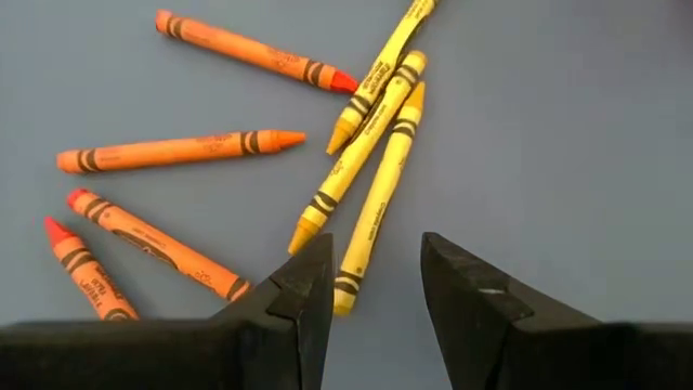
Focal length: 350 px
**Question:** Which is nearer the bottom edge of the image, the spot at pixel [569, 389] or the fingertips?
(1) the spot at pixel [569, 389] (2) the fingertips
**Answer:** 1

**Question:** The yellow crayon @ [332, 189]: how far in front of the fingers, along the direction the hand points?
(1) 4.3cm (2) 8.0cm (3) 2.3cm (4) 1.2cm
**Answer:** 3

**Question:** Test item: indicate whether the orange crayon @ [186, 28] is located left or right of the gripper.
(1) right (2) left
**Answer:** 2

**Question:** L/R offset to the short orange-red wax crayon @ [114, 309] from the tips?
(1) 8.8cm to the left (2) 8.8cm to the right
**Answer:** 1

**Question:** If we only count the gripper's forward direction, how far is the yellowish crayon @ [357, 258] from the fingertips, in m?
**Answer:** 0.008m

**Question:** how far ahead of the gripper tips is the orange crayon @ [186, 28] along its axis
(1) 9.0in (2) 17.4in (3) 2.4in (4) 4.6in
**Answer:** 3

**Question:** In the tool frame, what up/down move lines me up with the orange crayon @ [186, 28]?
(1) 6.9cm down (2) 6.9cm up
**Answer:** 2

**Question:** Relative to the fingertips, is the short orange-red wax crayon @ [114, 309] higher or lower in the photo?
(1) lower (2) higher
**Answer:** 1

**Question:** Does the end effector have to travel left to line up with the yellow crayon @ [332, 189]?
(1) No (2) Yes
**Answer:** 2

